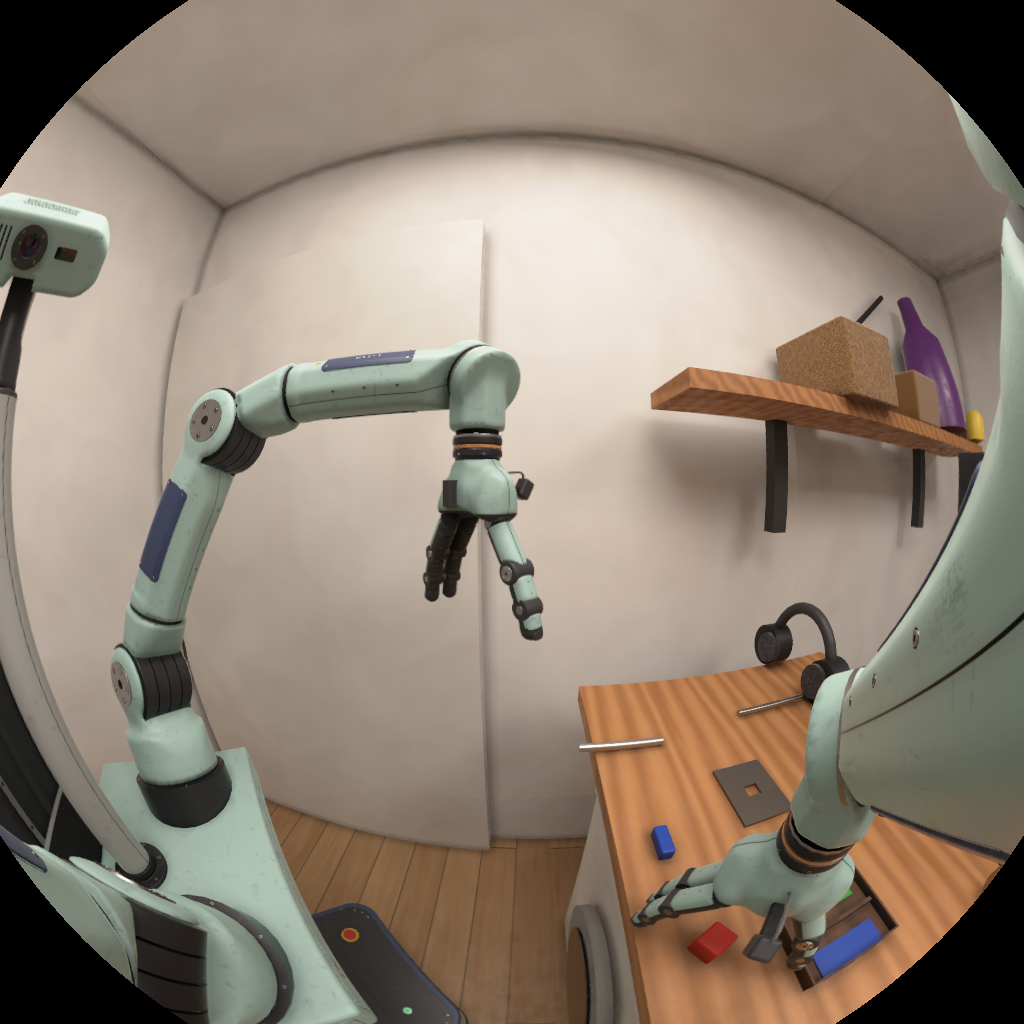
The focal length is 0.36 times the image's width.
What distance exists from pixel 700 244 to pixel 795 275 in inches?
15.80

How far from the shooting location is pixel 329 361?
1.251 feet

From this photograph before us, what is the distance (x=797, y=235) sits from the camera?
2.599 ft

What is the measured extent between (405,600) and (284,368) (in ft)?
2.155

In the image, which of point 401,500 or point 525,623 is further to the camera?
point 401,500

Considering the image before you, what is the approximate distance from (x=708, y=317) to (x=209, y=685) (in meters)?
2.150

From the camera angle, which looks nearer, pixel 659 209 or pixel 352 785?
pixel 659 209

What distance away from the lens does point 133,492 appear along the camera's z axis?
77.7 cm

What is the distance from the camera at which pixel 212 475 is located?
35.8 centimetres

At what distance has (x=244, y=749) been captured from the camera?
0.428 m

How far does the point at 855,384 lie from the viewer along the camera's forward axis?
52.8cm

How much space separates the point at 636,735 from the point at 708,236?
4.568ft

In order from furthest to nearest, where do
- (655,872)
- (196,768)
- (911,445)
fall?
(911,445)
(196,768)
(655,872)

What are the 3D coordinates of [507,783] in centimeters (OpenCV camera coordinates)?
(-1.5, 92.3, 100.3)

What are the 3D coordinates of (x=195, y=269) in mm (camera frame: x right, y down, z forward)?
(-1307, -1002, 854)

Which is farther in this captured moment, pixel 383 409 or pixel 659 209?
pixel 659 209

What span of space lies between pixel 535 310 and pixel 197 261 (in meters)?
1.459

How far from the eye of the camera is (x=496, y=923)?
62.7 centimetres

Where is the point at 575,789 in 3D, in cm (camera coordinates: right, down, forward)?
(22.0, 96.1, 99.7)

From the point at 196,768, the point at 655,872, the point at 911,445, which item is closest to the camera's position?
the point at 655,872

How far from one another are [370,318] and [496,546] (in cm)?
78.9

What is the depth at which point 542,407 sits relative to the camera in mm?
900

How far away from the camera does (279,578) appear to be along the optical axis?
89.9 centimetres
